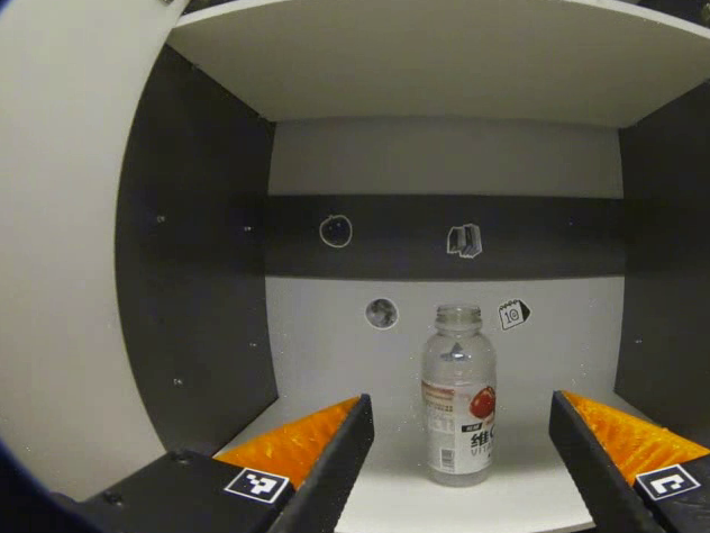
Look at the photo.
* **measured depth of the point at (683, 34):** 12.4 centimeters.
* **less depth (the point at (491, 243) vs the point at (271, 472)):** The point at (271, 472).
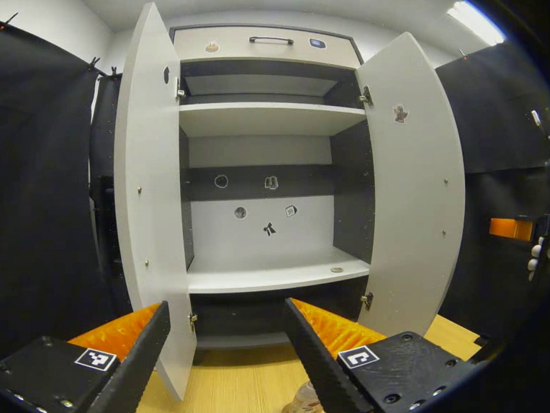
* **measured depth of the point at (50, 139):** 52.4 centimeters.
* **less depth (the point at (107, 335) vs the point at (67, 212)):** The point at (107, 335).
